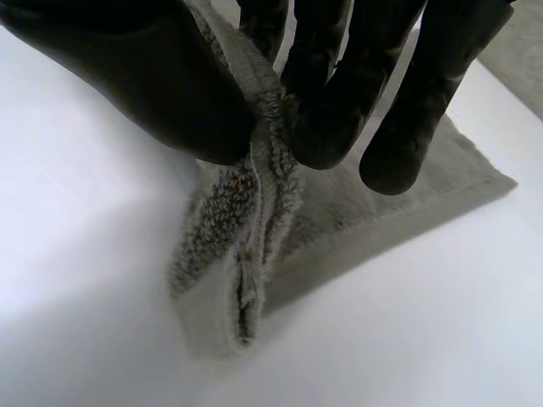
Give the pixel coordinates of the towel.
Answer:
(246, 221)

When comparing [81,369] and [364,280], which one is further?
[364,280]

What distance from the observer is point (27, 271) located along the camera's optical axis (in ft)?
0.556

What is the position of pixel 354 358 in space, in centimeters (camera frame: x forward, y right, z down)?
(20.9, 4.5, 8.5)

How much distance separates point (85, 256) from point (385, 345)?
169 millimetres

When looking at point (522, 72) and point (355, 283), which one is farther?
point (522, 72)

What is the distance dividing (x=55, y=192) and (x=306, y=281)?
5.62 inches

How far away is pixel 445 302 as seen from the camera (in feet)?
0.852

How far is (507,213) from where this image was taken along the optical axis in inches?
14.00

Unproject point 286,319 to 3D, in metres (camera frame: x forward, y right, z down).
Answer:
(0.206, 0.008, 0.062)

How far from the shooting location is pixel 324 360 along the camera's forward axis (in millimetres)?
202

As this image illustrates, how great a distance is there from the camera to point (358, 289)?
9.26 inches

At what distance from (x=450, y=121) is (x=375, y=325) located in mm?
279

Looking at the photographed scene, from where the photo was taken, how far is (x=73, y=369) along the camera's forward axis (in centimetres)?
15.7

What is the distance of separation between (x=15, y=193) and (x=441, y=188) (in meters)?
0.306

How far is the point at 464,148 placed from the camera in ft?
1.273

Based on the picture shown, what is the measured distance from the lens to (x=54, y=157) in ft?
0.667
